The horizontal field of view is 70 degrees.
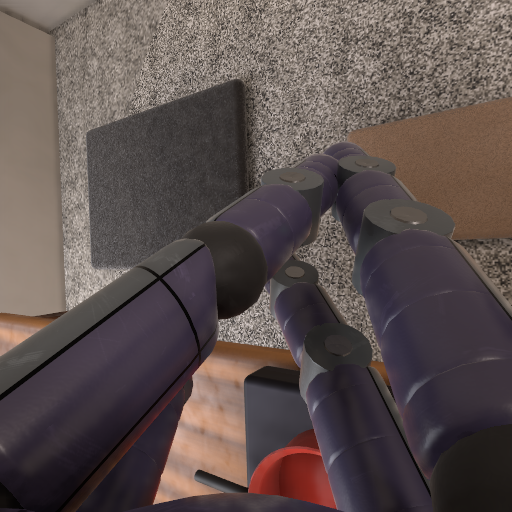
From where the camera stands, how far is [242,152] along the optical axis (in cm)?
131.4

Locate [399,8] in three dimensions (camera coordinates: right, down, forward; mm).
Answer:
(419, -723, 1059)

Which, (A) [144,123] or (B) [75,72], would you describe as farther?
(B) [75,72]

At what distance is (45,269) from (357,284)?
2.193m

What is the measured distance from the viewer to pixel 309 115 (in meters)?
1.220

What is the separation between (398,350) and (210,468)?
46.5 cm

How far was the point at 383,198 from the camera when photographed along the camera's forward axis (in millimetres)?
98

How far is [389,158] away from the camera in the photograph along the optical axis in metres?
1.038

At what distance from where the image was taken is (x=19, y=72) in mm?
1868

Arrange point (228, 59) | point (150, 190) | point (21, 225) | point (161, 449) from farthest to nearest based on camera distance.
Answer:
point (21, 225) → point (150, 190) → point (228, 59) → point (161, 449)

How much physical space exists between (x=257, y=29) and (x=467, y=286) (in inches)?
59.26

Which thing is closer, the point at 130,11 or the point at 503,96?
the point at 503,96

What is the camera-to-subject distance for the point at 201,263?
0.070 meters

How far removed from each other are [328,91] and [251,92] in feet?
1.006

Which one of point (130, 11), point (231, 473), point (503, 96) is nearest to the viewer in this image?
point (231, 473)

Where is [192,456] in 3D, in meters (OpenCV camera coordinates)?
(-0.081, 0.256, 0.463)

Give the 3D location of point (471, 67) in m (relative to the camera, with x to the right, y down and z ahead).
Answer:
(0.575, -0.503, 0.967)

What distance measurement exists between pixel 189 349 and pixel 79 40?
7.724 ft

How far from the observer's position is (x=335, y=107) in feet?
3.841

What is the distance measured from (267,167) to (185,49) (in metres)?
0.664

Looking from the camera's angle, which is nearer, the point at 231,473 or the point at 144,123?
the point at 231,473

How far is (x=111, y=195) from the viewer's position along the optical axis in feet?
5.589

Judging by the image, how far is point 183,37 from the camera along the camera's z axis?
4.963ft
